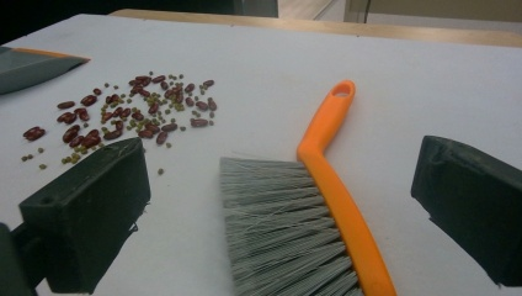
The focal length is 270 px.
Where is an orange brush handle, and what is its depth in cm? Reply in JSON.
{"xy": [329, 119], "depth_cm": 22.0}
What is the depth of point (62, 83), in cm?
35.3
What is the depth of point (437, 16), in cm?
125.4
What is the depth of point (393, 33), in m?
0.402
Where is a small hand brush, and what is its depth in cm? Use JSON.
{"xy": [303, 252], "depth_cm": 14.6}
